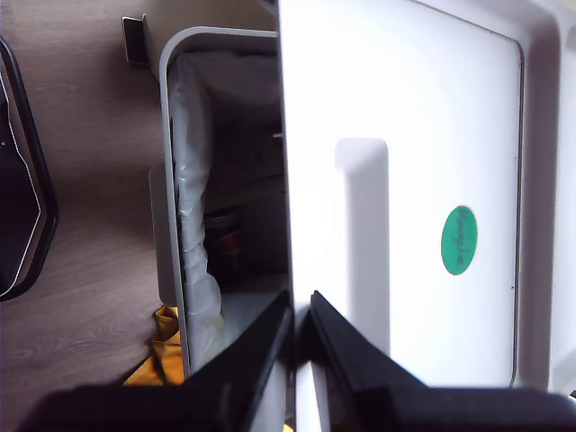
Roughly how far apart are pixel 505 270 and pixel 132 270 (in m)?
0.797

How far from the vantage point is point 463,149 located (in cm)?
20.8

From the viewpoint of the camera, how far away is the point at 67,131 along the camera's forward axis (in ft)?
2.645

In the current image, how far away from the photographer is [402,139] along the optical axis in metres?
0.178

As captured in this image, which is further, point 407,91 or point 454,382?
point 454,382

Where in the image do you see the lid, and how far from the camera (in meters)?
(405,180), 0.181 meters

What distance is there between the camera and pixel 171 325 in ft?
2.962

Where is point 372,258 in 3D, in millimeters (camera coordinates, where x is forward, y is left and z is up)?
(168, -32, -18)

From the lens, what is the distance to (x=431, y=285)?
7.80 inches

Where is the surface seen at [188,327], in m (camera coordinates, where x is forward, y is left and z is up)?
(0.255, 0.065, -0.069)

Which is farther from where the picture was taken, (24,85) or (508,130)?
(24,85)

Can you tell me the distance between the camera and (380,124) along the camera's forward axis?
0.168 metres

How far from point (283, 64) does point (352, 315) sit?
9.8cm

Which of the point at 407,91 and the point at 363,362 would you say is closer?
the point at 363,362

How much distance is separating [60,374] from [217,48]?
2.821 ft

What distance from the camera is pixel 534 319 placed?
0.256 metres

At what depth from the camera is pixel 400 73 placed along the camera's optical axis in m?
0.173

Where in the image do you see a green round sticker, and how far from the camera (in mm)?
(457, 240), 211 mm

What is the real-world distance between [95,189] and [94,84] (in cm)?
20.9
